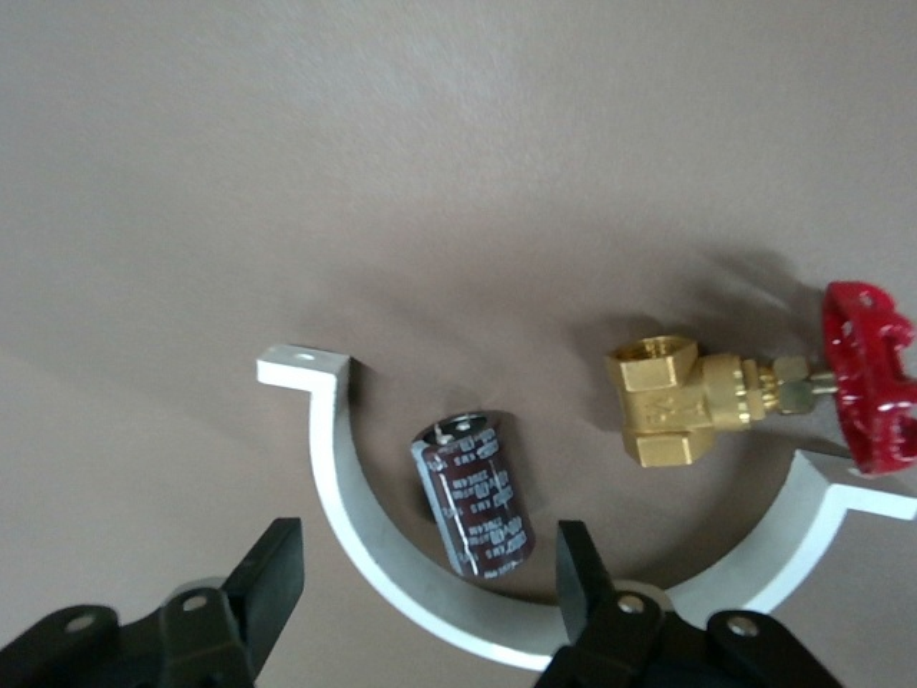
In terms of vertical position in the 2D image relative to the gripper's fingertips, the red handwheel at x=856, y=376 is further up.
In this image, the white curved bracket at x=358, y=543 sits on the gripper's left.
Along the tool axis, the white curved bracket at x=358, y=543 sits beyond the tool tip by 2.0 centimetres.
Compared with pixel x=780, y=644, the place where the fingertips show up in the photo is higher.
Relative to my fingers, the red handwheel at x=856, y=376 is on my right.
